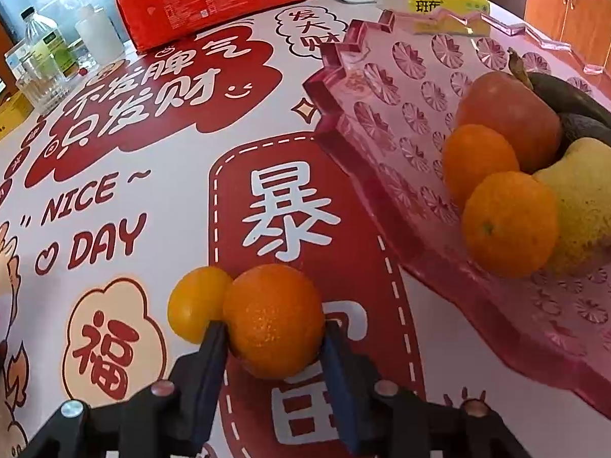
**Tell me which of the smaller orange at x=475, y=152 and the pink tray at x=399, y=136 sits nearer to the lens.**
the smaller orange

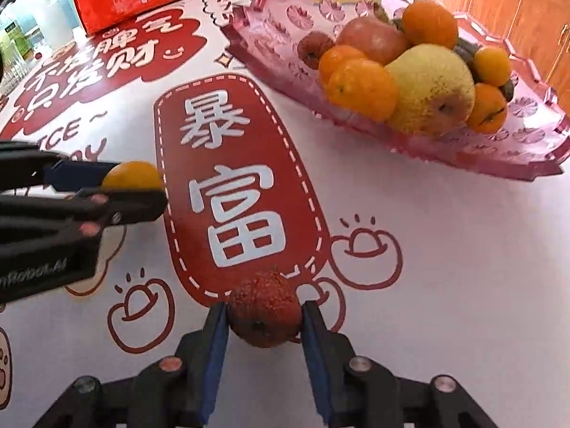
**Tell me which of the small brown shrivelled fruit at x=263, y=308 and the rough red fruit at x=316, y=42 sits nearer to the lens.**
the small brown shrivelled fruit

